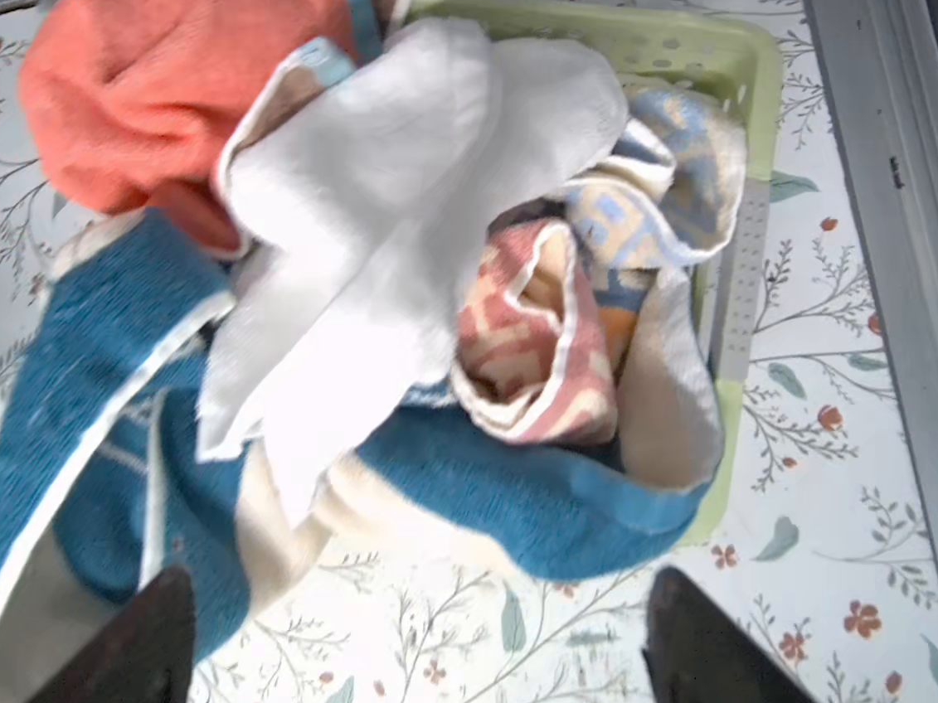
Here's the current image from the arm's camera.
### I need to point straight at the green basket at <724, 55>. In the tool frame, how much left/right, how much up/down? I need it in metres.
0.136 m right, then 0.060 m up

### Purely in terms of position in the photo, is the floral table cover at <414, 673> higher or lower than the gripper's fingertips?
lower

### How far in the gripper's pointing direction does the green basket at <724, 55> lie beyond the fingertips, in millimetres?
198 mm

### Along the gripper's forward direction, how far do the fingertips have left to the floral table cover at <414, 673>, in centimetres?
12.4 cm

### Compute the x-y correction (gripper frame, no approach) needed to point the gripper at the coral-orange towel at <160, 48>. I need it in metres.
0.101 m left, then 0.064 m up

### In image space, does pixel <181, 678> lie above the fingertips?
nope

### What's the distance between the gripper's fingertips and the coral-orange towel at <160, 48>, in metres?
0.213 m

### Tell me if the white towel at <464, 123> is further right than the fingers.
yep

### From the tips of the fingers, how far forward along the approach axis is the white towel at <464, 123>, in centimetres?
15.8 cm

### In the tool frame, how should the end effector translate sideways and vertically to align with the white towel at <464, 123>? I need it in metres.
0.018 m right, then 0.040 m up

